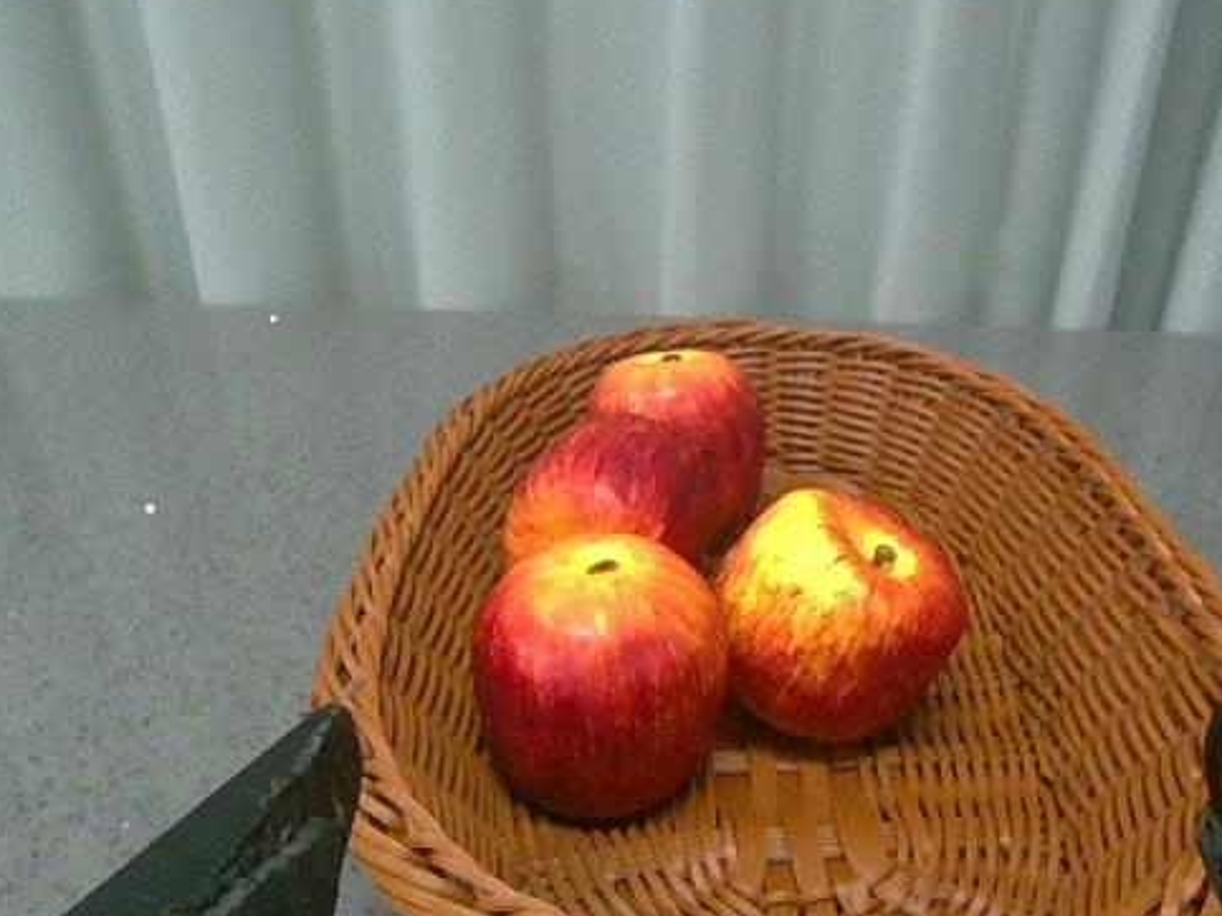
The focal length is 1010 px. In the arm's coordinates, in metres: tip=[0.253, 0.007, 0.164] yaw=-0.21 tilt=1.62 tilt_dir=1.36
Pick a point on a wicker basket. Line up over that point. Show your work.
Wicker basket: pixel (1081, 899)
Spot straight below the gripper: below the image
Error right in the image ≈ 0.092 m
Error up in the image ≈ 0.088 m
Image right, in the arm's axes = (cos(yaw), sin(yaw)) = (cos(-0.21), sin(-0.21)) = (0.978, -0.208)
Image up, in the arm's axes = (-sin(yaw), cos(yaw)) = (0.208, 0.978)
Move = error right × image right + error up × image up = 0.092 × (0.978, -0.208) + 0.088 × (0.208, 0.978) = (0.108, 0.067) m
Goal = tip + move = (0.253, 0.007) + (0.108, 0.067) = (0.361, 0.074) m
Distance to move = √(0.108² + 0.067²) = 0.127 m
Lined up before the move (within 0.02 m)? 0.127 ≥ 0.02, so no
